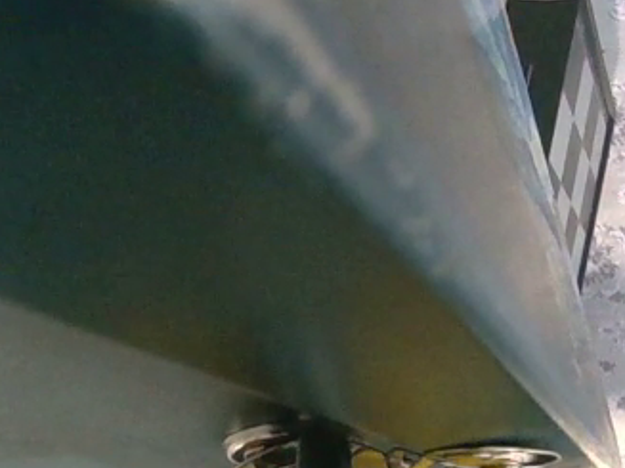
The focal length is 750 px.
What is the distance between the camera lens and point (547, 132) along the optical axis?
1.299ft

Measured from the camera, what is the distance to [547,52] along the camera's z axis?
16.10 inches

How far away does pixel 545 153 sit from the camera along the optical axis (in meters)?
0.394

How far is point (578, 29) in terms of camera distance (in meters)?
0.414

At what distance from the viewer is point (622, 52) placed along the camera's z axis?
0.601 m
